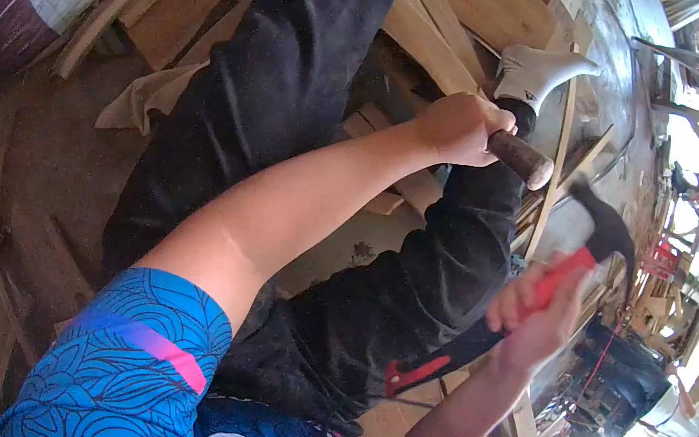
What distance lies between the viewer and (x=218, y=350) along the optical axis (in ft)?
0.51

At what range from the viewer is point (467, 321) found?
1.217ft

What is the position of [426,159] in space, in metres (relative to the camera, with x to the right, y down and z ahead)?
(0.082, -0.064, 0.307)

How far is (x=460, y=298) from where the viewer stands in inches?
15.10

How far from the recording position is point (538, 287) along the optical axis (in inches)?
8.85

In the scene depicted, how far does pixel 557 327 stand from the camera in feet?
0.64

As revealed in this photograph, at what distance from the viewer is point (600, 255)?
18.6 centimetres

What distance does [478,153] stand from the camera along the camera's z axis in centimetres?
29.7

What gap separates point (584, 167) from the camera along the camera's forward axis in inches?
32.00

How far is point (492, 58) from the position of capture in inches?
20.31
